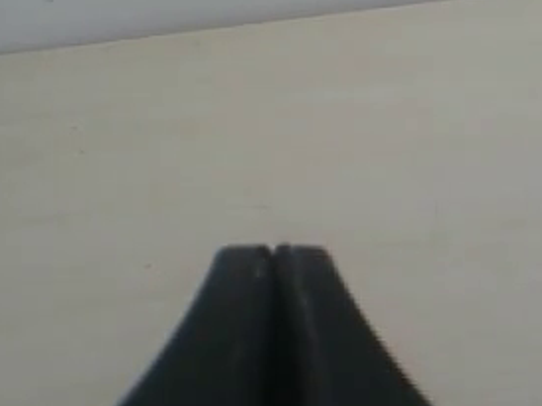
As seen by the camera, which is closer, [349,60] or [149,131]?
[149,131]

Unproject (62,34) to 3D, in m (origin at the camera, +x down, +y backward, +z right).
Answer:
(-0.120, -0.691, -0.150)

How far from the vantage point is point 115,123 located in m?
0.581

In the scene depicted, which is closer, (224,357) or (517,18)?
(224,357)

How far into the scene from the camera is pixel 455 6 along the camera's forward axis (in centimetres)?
69.2

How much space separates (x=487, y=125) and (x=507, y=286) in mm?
139

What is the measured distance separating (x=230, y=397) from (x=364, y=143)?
18.28 inches

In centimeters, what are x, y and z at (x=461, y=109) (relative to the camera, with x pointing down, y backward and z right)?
(-5.4, -56.7, 11.2)

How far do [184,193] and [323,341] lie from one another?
1.389 feet

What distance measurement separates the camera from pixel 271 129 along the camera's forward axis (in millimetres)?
562

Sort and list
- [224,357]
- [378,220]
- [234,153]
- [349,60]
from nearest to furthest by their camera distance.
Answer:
[224,357]
[378,220]
[234,153]
[349,60]

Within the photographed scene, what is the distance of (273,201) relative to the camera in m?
0.502

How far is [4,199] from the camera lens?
52.0cm

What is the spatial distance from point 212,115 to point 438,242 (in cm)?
17.6

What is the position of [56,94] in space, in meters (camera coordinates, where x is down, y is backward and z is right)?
(-0.069, -0.618, -0.137)

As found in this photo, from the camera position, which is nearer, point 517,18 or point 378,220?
point 378,220

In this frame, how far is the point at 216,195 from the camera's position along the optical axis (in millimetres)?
510

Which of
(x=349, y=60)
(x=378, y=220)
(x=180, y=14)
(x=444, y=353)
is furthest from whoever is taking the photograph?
(x=180, y=14)

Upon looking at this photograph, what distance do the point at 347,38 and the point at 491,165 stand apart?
182 millimetres

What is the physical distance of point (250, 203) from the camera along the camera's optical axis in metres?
0.501

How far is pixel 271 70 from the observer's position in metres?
0.624

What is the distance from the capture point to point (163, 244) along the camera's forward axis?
0.478 m

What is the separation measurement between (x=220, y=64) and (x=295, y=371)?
0.558 m
